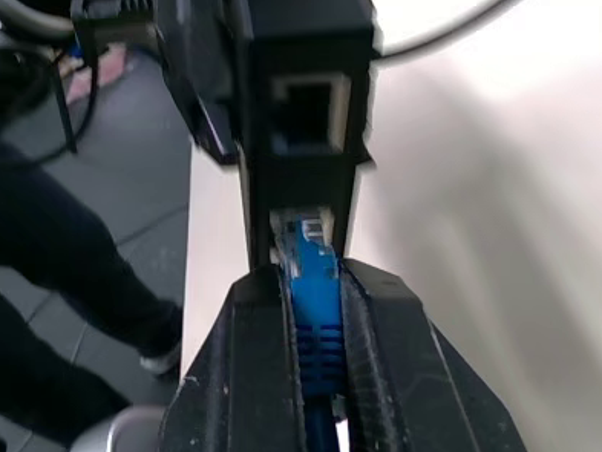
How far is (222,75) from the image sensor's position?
0.112 metres

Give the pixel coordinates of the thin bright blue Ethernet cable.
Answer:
(313,319)

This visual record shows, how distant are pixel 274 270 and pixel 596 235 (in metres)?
0.174

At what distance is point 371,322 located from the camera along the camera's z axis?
73mm

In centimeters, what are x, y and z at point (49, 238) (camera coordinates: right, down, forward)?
(-36.6, 1.8, 85.2)

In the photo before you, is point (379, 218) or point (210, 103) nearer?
point (210, 103)

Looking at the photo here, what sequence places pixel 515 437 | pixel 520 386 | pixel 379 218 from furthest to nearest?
pixel 379 218 → pixel 520 386 → pixel 515 437

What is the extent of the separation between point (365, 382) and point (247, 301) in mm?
17

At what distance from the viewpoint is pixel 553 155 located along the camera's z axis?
0.251 m

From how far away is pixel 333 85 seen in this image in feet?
0.328

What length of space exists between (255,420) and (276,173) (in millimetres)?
55

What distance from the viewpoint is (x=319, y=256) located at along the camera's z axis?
0.092m

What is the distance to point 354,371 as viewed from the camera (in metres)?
0.074

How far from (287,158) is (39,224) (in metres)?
0.821

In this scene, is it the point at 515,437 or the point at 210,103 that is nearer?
the point at 515,437

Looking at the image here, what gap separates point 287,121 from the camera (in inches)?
4.07

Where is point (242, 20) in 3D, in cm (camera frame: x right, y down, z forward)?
(-0.9, -3.3, 9.6)

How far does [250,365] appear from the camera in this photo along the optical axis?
6.6 cm
